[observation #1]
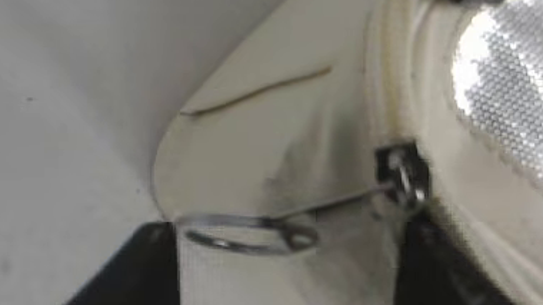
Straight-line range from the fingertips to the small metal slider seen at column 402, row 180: 2.8 cm.
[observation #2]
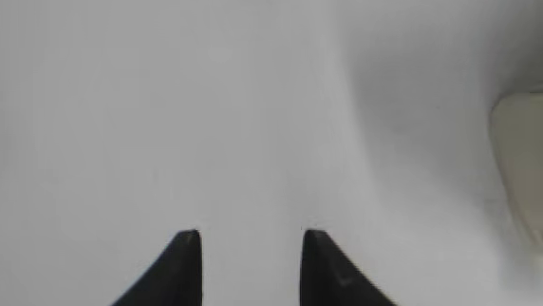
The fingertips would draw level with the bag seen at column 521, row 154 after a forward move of 21.8 cm.
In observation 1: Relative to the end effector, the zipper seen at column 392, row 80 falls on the right.
